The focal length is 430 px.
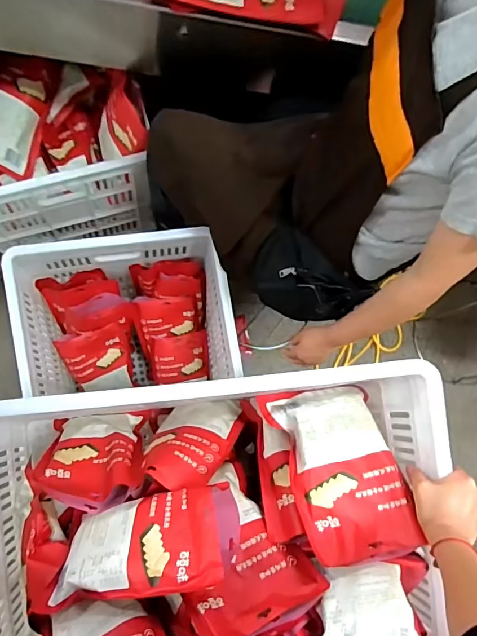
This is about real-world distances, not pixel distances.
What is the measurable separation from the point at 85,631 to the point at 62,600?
0.054 meters

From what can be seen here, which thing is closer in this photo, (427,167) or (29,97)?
(427,167)

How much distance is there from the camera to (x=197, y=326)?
118.6 cm

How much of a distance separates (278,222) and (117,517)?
56.2 centimetres

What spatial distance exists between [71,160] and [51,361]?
1.631 feet

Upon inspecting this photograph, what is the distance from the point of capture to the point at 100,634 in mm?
490

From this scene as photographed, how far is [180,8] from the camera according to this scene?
827 millimetres

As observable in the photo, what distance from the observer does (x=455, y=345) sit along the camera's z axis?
4.826ft

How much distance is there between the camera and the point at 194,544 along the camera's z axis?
507mm

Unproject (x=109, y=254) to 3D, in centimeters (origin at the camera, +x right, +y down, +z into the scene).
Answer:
(-30.4, -13.4, 103.7)

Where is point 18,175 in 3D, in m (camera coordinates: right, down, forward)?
(-0.525, -0.321, 1.088)

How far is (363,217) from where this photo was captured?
692 millimetres

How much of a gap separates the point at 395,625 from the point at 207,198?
0.794m

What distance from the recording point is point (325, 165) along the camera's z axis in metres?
0.739

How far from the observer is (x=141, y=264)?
107.8 cm

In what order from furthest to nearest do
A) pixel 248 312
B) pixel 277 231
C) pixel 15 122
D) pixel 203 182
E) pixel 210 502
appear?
pixel 248 312 → pixel 15 122 → pixel 203 182 → pixel 277 231 → pixel 210 502

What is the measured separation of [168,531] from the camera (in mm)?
537

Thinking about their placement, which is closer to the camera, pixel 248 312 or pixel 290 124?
pixel 290 124

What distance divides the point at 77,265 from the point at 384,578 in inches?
35.64

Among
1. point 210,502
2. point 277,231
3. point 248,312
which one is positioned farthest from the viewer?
point 248,312

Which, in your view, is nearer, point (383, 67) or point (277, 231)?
point (383, 67)

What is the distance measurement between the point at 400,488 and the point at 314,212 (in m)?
0.457

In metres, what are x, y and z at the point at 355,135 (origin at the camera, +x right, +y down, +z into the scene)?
(0.157, -0.237, 0.667)
